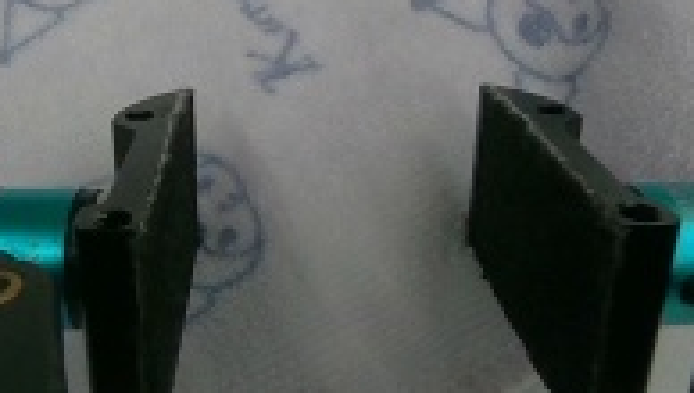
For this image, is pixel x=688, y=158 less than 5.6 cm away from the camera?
no
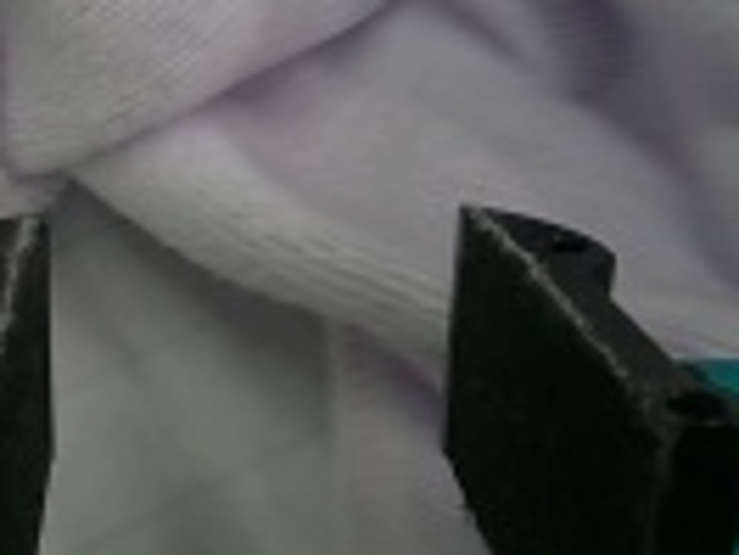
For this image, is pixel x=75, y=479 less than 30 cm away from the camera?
yes
